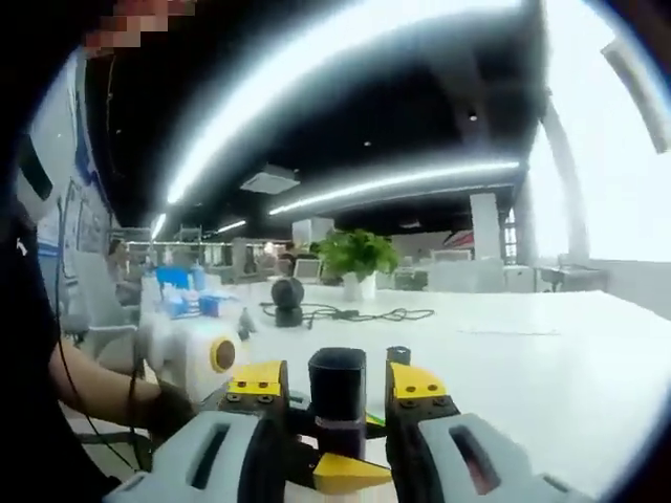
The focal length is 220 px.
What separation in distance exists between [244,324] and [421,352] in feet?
1.442

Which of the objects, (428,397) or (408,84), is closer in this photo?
(428,397)

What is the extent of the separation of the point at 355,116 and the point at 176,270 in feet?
8.145

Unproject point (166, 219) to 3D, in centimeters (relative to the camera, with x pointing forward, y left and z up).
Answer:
(391.4, 427.3, 92.1)

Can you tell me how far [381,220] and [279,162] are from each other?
2.831 metres

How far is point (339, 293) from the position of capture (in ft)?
3.663

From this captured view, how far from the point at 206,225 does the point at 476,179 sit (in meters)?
6.075

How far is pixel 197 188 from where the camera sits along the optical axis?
139.08 inches

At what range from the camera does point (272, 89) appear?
168.6 cm

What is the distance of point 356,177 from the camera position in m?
3.991

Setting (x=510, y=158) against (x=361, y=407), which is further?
(x=510, y=158)

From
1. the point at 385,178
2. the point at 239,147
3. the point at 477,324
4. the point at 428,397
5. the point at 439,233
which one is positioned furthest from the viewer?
the point at 439,233

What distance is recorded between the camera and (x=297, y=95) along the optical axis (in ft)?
6.128

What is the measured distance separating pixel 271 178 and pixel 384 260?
341.2 cm

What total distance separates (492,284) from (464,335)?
0.945m

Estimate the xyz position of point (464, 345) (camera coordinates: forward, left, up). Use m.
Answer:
(0.399, -0.253, -0.186)

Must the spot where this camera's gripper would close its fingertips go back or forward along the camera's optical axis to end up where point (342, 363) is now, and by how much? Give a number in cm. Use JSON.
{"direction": "back", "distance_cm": 3.1}

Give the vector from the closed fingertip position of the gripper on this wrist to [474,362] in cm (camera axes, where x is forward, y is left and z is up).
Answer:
(19.0, -21.8, -13.1)

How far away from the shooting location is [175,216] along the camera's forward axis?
4066 millimetres

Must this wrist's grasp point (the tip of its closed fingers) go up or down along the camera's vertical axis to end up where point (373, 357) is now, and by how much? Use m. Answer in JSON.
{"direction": "down", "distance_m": 0.130}

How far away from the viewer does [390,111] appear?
2.189m

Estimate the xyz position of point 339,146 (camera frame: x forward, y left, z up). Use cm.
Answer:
(296.1, 10.5, 164.6)

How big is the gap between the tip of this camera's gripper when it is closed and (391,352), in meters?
0.122

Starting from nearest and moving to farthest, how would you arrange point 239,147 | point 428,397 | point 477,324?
point 428,397
point 477,324
point 239,147

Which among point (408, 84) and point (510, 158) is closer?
point (408, 84)

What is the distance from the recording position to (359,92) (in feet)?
6.199

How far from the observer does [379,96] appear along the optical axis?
1946 millimetres
